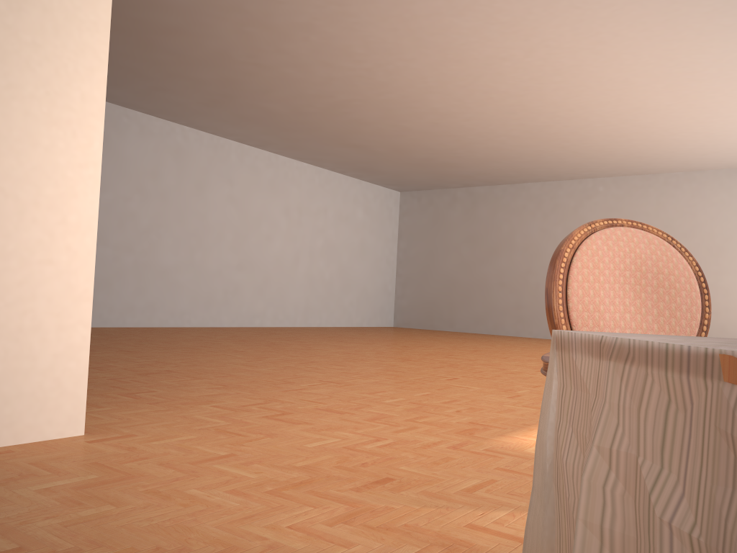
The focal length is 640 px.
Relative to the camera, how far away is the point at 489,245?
56.3 feet

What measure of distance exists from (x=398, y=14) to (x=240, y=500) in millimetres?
6419

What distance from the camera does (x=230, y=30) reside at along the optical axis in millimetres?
7987

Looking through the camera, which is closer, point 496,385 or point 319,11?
point 496,385

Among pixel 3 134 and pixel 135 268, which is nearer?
pixel 3 134

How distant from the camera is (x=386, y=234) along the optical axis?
18452 mm

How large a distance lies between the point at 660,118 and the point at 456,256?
776 cm

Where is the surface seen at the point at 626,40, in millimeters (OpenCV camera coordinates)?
(3106, -2931, 7682)

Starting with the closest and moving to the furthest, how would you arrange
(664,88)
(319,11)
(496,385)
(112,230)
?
1. (496,385)
2. (319,11)
3. (664,88)
4. (112,230)

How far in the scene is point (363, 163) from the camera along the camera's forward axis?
15.2 m

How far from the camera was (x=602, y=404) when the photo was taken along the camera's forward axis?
744 millimetres

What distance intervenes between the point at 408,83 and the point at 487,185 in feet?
26.5

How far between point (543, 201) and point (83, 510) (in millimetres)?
15536

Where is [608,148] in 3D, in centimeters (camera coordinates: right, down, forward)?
(479, -270, 1273)

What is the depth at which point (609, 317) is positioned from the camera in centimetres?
140

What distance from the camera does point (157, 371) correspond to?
5.54 metres

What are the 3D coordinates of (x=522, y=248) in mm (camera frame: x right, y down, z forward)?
(3995, -941, 16594)

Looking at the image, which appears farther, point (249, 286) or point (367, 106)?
point (249, 286)

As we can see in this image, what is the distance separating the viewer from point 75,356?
2991mm

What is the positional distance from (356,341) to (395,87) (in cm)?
427

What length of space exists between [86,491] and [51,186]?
142 cm

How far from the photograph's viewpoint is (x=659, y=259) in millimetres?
1450

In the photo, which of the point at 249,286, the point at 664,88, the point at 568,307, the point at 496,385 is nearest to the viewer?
the point at 568,307
